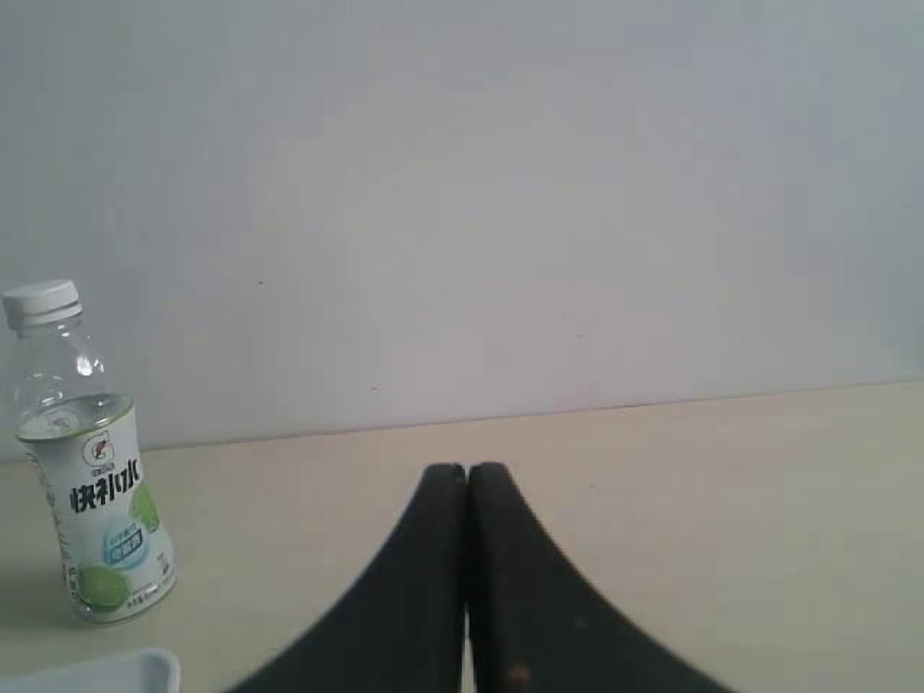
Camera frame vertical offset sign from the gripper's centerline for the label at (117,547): down
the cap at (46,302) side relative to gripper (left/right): left
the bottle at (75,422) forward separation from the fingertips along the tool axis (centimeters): 29.2
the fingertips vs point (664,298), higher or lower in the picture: lower
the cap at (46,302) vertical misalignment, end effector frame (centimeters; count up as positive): -6.3
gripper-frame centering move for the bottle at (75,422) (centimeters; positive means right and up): (-23.3, -13.8)
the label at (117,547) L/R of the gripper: left
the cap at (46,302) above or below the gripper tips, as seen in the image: above
